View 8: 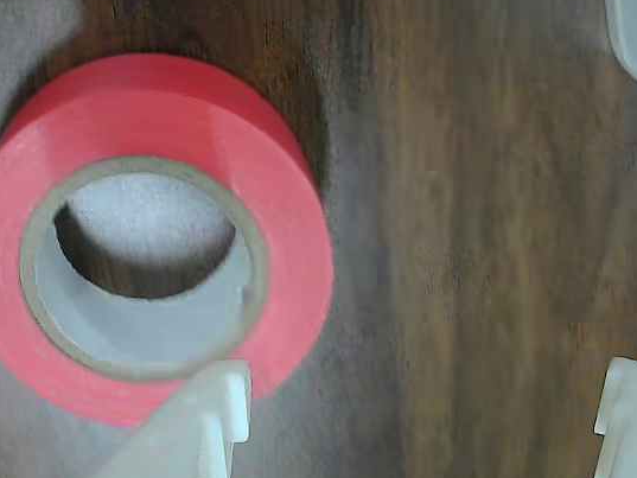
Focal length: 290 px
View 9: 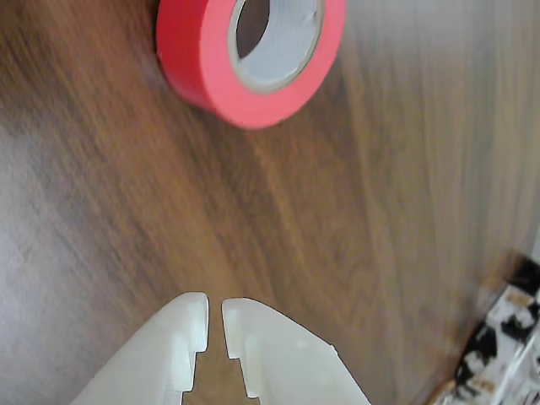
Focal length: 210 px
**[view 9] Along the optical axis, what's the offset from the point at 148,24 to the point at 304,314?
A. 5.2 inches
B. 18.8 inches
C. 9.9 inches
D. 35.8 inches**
A

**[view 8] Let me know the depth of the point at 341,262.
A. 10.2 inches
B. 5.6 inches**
B

